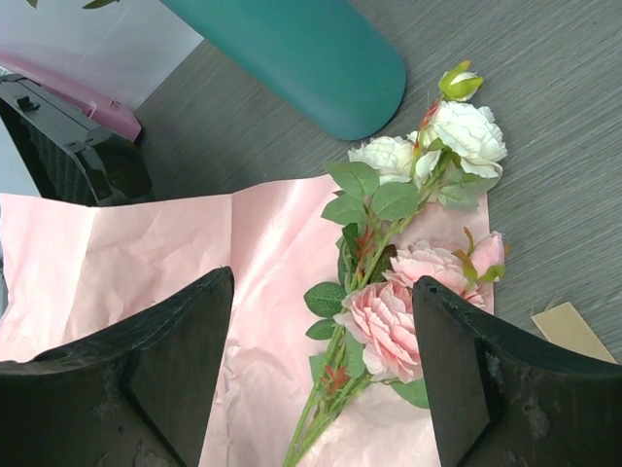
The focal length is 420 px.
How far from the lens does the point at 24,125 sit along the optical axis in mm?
560

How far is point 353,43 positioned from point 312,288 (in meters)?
0.20

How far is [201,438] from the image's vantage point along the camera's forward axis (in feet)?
0.40

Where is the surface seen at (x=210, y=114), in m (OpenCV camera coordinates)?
(-0.132, -0.157, 0.559)

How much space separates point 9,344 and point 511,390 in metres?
0.48

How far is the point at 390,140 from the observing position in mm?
314

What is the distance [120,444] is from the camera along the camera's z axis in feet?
0.24

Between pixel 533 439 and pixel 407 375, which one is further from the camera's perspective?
pixel 407 375

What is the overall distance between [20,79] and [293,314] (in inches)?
17.33

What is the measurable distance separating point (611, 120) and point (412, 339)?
204 mm

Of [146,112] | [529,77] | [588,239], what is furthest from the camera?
[146,112]

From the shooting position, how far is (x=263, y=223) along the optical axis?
16.97 inches

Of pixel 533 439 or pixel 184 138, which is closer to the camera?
pixel 533 439

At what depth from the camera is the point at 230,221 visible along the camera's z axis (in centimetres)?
40.3

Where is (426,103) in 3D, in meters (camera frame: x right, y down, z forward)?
(0.103, -0.115, 0.368)

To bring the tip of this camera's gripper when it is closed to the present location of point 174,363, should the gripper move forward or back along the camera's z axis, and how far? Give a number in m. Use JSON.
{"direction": "back", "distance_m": 0.053}

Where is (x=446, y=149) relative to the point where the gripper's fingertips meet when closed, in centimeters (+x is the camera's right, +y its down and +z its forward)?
(9.4, -7.8, 14.7)

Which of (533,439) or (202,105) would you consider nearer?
(533,439)

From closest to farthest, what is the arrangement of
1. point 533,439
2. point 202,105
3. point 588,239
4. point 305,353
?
point 533,439 → point 588,239 → point 305,353 → point 202,105

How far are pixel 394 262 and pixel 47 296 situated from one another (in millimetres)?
309

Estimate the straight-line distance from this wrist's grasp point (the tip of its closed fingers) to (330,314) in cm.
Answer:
22.0

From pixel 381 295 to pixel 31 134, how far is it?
525 mm

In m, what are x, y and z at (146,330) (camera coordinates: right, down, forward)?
(-0.036, 0.021, 0.093)

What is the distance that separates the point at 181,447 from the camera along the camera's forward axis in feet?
0.34

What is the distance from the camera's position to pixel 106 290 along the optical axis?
0.38 meters

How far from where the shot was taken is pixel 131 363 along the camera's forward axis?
76 millimetres

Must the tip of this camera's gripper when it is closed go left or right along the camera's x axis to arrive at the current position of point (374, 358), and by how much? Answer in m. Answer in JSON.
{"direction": "right", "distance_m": 0.041}
